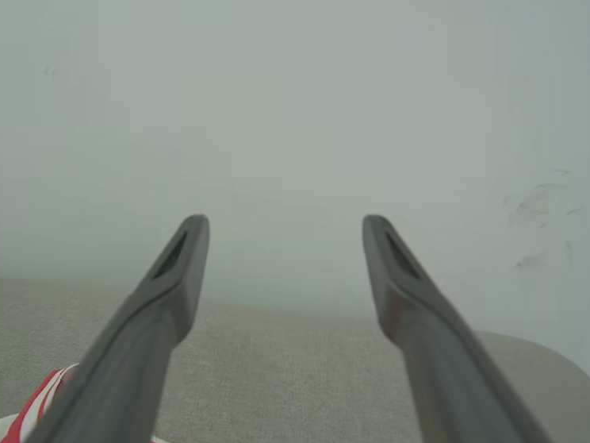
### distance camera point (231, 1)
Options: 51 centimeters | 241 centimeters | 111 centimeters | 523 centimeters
51 centimeters

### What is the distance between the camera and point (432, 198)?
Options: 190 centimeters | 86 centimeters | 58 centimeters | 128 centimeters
58 centimeters

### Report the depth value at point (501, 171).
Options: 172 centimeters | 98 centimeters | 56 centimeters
56 centimeters

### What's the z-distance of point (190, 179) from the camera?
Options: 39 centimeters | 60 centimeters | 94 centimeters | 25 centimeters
60 centimeters

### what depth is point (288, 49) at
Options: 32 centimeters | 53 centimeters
53 centimeters

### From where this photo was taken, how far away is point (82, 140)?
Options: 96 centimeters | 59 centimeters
59 centimeters

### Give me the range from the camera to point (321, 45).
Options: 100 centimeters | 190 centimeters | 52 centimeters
52 centimeters

